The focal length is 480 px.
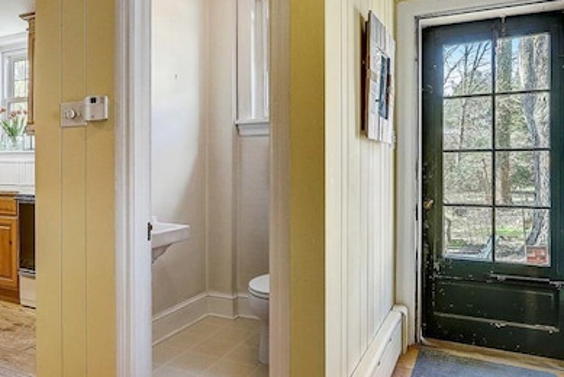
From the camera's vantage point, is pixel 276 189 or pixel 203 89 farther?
pixel 203 89

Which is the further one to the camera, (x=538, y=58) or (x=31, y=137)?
(x=31, y=137)

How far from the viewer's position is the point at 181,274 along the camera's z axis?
3.19 meters

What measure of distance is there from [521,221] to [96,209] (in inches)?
92.2

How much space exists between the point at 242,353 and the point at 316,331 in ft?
4.33

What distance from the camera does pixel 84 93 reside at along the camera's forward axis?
202 centimetres

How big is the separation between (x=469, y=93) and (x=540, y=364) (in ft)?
5.10

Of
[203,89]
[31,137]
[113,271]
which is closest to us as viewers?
[113,271]

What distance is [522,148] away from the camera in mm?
2887

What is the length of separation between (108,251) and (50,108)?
0.73m

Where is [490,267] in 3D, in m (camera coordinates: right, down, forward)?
(1.21, 0.45, 3.00)

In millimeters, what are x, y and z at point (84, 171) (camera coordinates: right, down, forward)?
(-872, -74, 2039)

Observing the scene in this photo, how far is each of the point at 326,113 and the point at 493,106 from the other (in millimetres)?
1727

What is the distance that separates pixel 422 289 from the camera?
10.2 feet

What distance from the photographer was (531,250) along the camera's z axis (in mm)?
2926

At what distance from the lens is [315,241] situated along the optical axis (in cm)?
163

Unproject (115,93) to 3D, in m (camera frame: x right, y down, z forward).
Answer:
(-0.71, -0.40, 1.94)

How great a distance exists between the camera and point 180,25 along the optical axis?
3096 millimetres

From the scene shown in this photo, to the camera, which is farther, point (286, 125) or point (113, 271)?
point (113, 271)

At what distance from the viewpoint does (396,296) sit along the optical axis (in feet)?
9.97

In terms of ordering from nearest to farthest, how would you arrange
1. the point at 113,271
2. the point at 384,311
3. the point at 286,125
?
the point at 286,125
the point at 113,271
the point at 384,311

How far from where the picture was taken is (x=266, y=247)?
3356 millimetres

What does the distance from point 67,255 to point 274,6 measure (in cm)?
142
